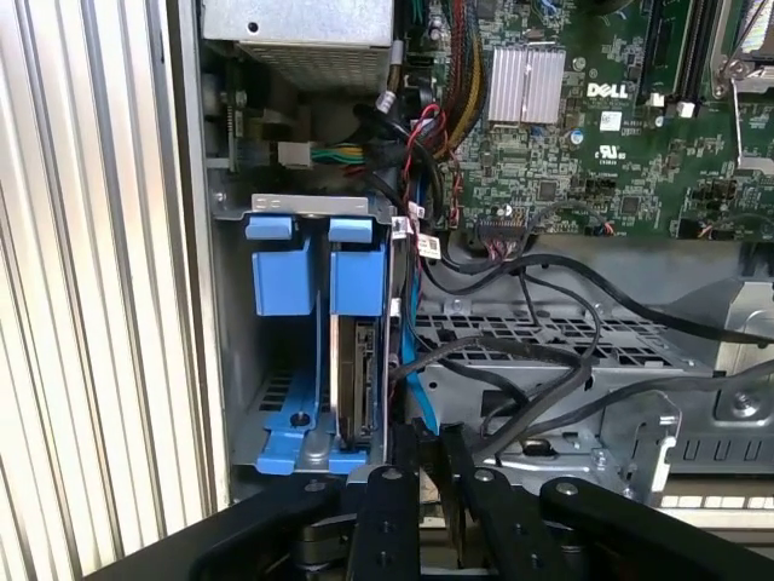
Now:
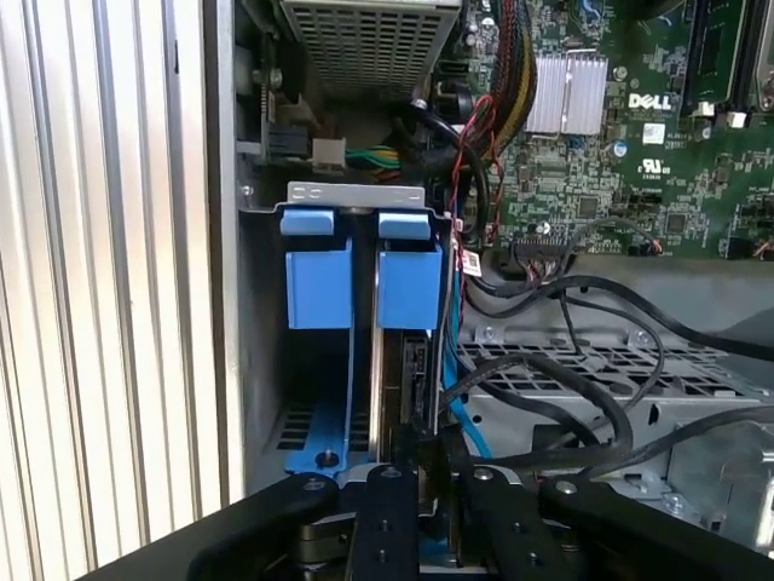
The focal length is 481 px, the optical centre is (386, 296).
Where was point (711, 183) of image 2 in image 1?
[664, 168]
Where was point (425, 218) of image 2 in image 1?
[368, 223]
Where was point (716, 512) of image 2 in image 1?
[630, 464]
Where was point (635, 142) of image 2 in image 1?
[593, 129]
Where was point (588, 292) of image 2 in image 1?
[548, 268]
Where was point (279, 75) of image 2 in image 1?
[244, 96]
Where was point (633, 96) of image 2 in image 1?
[591, 85]
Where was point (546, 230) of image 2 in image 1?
[507, 212]
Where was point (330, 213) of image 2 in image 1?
[289, 220]
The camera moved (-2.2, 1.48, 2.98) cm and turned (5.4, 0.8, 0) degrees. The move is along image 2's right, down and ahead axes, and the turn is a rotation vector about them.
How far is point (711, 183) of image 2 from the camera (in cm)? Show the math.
Same point in image 1: (664, 168)
Lens distortion: small
Without the rotation = (664, 168) rotated by (-5.4, -0.8, 0) degrees = (650, 216)
Shift in x = 650 - 711 = -61 px
Pixels from centre = 650 - 386 = 264 px
Depth = (focal length * move right - pixels from centre * move ahead) / shift = (481 * (-2.2) - 264 * 2.98) / (-61) = (-1058.2 - 786.72) / (-61) = -1844.92 / (-61) = 30.2 cm
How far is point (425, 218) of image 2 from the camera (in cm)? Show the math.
Same point in image 1: (368, 223)
Lens distortion: small
Without the rotation = (368, 223) rotated by (-5.4, -0.8, 0) degrees = (361, 269)
Shift in x = 361 - 425 = -64 px
Pixels from centre = 361 - 386 = -25 px
Depth = (focal length * move right - pixels from centre * move ahead) / shift = (481 * (-2.2) - (-25) * 2.98) / (-64) = (-1058.2 - (-74.5)) / (-64) = -983.7 / (-64) = 15.4 cm
